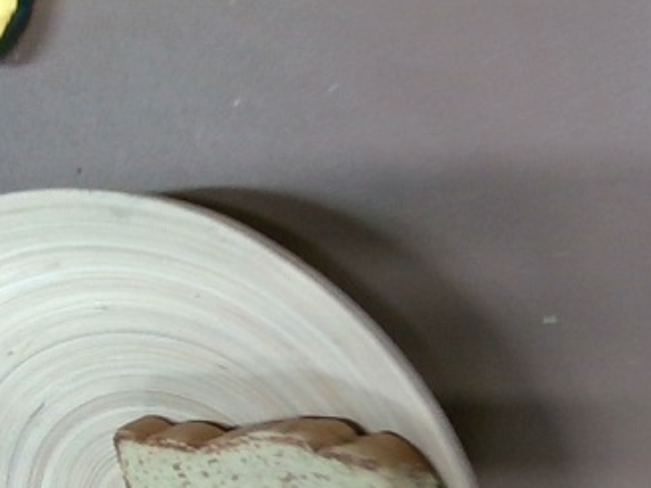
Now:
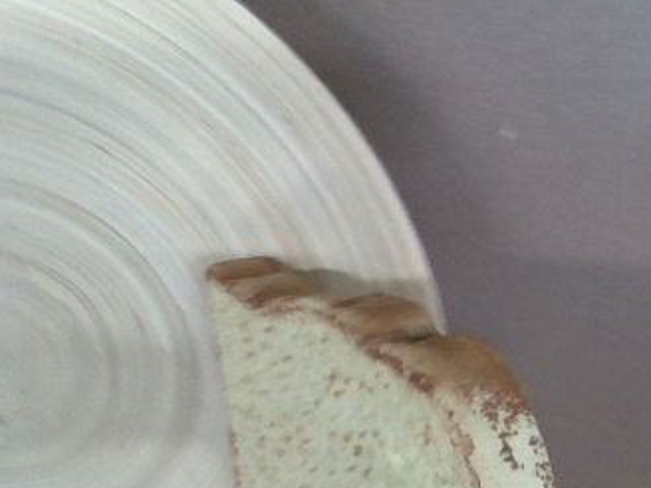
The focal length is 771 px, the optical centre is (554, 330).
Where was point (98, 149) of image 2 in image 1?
[226, 370]
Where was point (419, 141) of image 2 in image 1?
[479, 335]
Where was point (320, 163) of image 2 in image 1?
[370, 376]
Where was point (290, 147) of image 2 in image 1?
[348, 364]
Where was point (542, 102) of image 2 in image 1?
[583, 290]
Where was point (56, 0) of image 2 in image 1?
[185, 271]
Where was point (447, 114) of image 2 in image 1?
[500, 309]
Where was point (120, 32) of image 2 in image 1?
[226, 287]
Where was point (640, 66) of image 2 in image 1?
out of view
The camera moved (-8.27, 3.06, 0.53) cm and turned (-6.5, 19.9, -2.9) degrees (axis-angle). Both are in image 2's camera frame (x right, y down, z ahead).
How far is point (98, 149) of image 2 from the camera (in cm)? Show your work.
Same point in image 1: (226, 370)
Lens distortion: small
Corrected for the turn = (226, 370) rotated by (6.5, -19.9, 2.9) degrees = (-165, 251)
Shift in x = -165 - 98 = -263 px
Pixels from centre = -165 - 554 = -719 px
Depth = (focal length · move right - pixels from centre · move ahead) / shift = (771 · (-8.27) - (-719) · 0.53) / (-263) = (-6376.17 - (-381.07)) / (-263) = -5995.1 / (-263) = 22.8 cm
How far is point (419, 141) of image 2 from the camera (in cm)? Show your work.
Same point in image 1: (479, 335)
Lens distortion: small
Corrected for the turn = (479, 335) rotated by (6.5, -19.9, 2.9) degrees = (188, 231)
Shift in x = 188 - 419 = -231 px
Pixels from centre = 188 - 554 = -366 px
Depth = (focal length · move right - pixels from centre · move ahead) / shift = (771 · (-8.27) - (-366) · 0.53) / (-231) = (-6376.17 - (-193.98)) / (-231) = -6182.19 / (-231) = 26.8 cm
